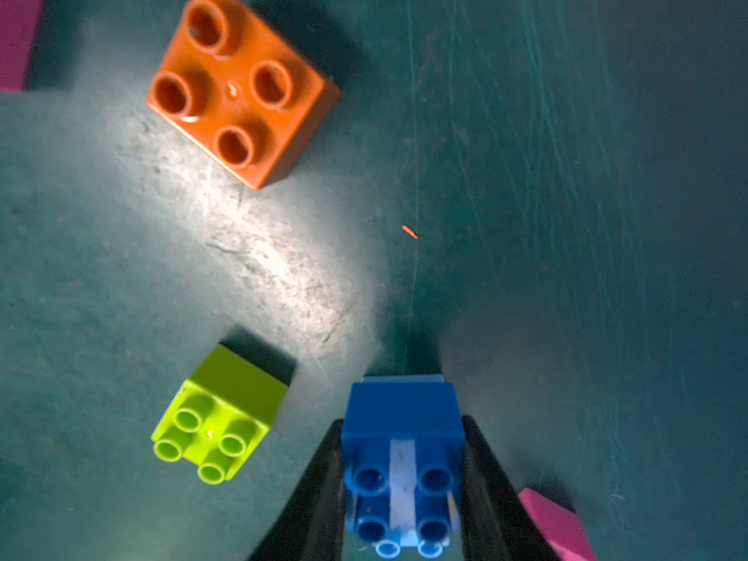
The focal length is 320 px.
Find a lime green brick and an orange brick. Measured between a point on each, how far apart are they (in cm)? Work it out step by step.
Lime green brick: at (213, 428), depth ≈ 10.8 cm
Orange brick: at (241, 94), depth ≈ 7.4 cm
Gap in the image plane ≈ 9.3 cm
Depth gap = 10.8 − 7.4 = 3.4 cm
Straight-line distance = √(gap in the image plane² + depth gap²) = √(9.3² + 3.4²) = 9.9 cm
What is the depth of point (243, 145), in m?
0.079
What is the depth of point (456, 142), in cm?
9.3
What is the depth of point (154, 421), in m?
0.132
